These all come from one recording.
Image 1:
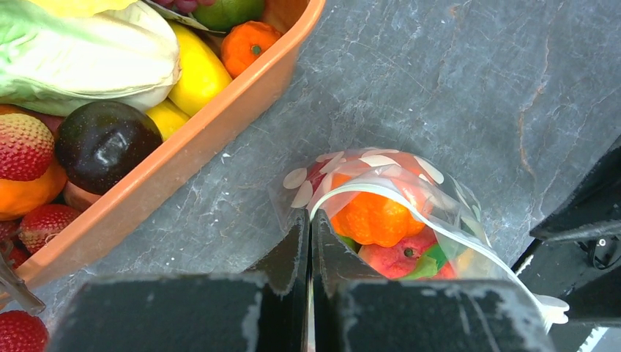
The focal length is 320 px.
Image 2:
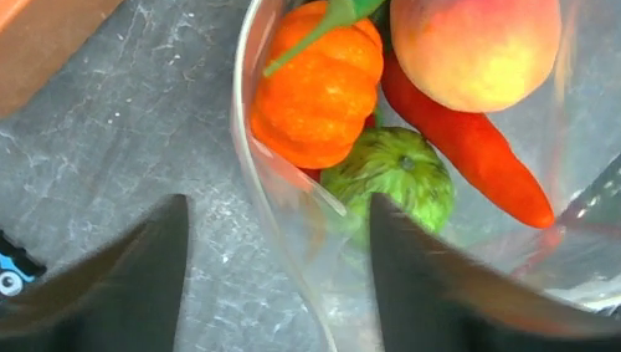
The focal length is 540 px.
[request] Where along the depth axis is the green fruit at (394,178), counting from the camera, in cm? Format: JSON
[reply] {"result_cm": 28.2}
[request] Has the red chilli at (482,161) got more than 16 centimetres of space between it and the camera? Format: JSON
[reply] {"result": true}
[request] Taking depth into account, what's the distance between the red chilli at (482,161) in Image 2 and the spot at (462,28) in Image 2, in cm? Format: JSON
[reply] {"result_cm": 6.9}
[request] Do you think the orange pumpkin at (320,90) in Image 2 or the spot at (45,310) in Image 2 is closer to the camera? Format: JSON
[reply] {"result": "spot at (45,310) in Image 2"}
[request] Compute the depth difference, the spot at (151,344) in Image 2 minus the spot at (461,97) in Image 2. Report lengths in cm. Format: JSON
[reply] {"result_cm": -14.3}
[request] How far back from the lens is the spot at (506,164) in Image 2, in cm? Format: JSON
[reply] {"result_cm": 26.5}
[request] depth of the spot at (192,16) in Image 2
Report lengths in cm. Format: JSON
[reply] {"result_cm": 37.5}
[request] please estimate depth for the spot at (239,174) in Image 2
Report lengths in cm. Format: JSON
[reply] {"result_cm": 39.4}
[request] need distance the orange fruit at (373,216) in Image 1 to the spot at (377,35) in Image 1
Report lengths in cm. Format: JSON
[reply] {"result_cm": 25.9}
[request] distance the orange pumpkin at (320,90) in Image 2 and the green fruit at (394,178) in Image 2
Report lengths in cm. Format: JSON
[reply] {"result_cm": 7.2}
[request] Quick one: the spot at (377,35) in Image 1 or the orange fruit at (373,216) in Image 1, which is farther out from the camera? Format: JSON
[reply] {"result": "spot at (377,35) in Image 1"}
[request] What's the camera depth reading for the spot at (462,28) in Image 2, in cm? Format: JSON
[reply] {"result_cm": 23.6}
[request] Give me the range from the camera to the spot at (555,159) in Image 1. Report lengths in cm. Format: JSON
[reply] {"result_cm": 39.2}
